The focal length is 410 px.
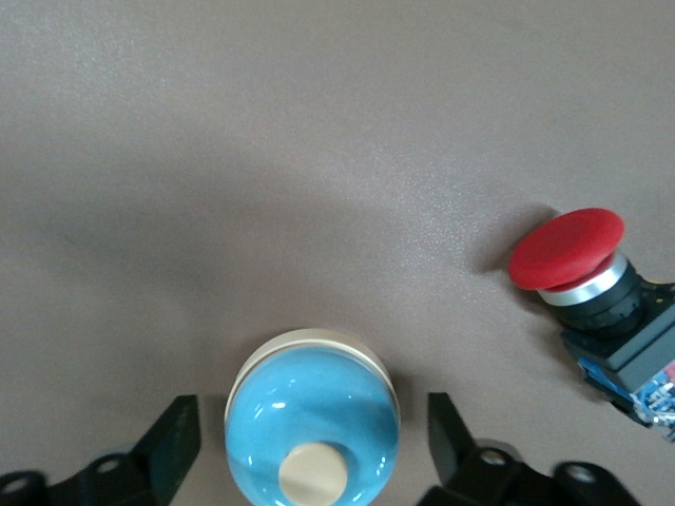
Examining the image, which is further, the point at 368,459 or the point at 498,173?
the point at 498,173

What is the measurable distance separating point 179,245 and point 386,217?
7.8cm

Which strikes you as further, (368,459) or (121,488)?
(368,459)

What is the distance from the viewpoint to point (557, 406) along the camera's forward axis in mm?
164

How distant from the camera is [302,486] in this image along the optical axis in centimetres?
11.7

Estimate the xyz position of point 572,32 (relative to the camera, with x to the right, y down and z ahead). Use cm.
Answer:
(8.7, -8.3, 15.1)

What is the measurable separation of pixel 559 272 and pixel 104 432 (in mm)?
175

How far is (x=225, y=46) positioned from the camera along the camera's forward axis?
0.14 meters

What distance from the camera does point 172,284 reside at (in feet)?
0.50

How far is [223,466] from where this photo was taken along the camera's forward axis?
0.16 metres

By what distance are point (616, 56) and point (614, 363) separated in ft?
0.37

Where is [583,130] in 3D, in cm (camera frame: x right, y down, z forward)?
(9.3, -4.8, 15.4)

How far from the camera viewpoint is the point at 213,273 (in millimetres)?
153

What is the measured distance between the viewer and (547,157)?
0.508 ft

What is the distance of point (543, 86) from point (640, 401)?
0.12 metres

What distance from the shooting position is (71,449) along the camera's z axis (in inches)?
6.14

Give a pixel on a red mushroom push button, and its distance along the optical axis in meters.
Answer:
(585, 275), 0.130 meters

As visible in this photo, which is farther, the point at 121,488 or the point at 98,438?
the point at 98,438

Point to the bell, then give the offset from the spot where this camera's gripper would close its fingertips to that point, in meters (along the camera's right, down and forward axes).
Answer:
[317, 412], offset (0.004, -0.012, -0.041)
